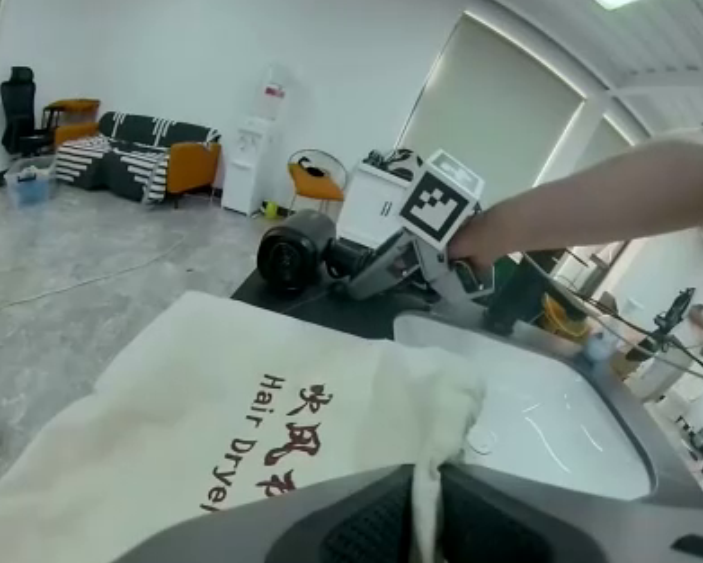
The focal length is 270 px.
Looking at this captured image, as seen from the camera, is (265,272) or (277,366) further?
(265,272)

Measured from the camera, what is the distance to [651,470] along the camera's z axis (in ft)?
0.596

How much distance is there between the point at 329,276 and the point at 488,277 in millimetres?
206

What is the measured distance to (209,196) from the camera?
2731 millimetres

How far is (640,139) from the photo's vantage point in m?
1.935

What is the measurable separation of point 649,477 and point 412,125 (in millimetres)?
2897

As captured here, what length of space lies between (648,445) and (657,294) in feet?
15.907

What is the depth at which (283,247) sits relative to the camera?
0.311 meters

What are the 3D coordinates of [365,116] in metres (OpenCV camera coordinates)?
(0.070, -1.517, 2.392)

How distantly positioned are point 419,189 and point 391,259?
3.30 inches

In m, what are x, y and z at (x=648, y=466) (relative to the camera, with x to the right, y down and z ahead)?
(0.450, 0.277, 0.191)

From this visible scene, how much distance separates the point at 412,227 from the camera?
271 mm

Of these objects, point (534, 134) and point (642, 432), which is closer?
point (642, 432)

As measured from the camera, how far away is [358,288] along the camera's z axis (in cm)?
33.9

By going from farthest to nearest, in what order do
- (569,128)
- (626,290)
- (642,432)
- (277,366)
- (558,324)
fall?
(626,290)
(569,128)
(558,324)
(642,432)
(277,366)

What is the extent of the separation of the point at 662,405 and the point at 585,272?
226.5cm

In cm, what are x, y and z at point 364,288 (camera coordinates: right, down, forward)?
(1.5, 0.8, 33.6)

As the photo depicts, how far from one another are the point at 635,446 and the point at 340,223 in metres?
2.333

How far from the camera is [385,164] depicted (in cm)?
226.6

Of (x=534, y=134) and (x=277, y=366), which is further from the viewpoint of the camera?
(x=534, y=134)

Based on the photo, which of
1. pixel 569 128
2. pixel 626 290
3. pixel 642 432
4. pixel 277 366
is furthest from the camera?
pixel 626 290

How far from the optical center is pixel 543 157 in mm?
2360

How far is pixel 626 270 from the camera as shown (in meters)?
2.580
